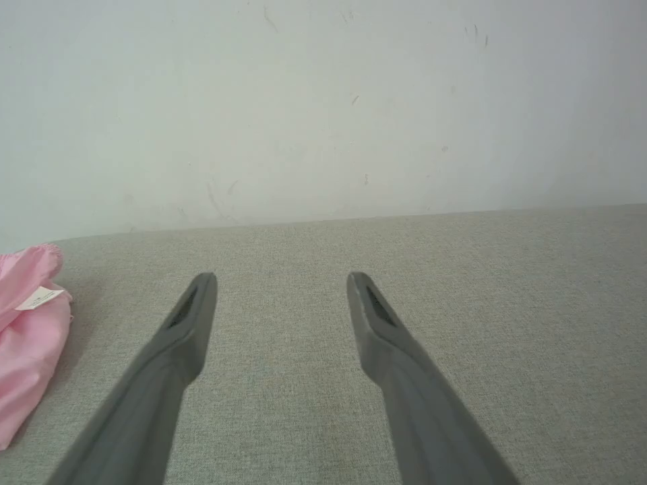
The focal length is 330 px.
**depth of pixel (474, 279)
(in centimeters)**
33.3 cm

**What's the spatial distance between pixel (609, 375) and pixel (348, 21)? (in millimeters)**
475 mm

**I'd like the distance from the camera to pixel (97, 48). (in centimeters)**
42.1 cm

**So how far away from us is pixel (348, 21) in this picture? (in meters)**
0.449 m

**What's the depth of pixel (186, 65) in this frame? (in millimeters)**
449 mm

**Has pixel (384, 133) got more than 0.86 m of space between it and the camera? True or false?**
false

